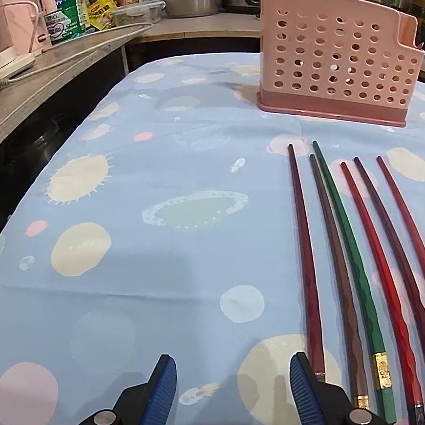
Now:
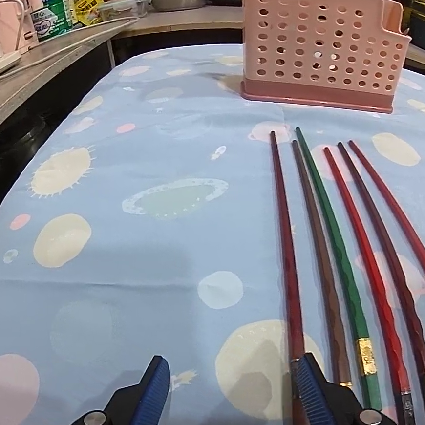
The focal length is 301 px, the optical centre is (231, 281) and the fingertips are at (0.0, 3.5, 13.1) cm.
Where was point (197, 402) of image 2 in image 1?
[217, 413]
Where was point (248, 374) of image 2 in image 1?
[268, 387]
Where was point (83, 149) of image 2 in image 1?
[100, 157]
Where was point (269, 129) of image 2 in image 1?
[287, 142]
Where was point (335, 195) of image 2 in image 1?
[352, 211]
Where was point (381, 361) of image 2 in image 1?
[396, 375]
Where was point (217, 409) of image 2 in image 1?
[237, 420]
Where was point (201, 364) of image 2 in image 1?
[223, 376]
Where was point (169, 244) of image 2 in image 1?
[188, 255]
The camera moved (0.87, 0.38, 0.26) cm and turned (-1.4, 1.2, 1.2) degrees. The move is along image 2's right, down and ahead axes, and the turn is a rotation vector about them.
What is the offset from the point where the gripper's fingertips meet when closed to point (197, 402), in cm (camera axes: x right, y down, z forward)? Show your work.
Same point in image 1: (217, 413)
Lens distortion: too large to triangulate
Depth ~ 13.5 cm
Right of the camera ~ -1.7 cm
Down from the camera ~ 5.8 cm
Offset = (right, down, depth) - fingertips = (-1.7, 5.8, 13.5) - (0.0, 3.5, 13.1) = (-1.7, 2.3, 0.4) cm
Between the fingers? no
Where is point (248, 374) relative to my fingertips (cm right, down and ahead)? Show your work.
Same point in image 1: (268, 387)
Lens distortion: too large to triangulate
Depth ~ 14.3 cm
Right of the camera ~ 0.8 cm
Down from the camera ~ 4.6 cm
Offset = (right, down, depth) - fingertips = (0.8, 4.6, 14.3) - (0.0, 3.5, 13.1) = (0.8, 1.1, 1.2) cm
Between the fingers? maybe
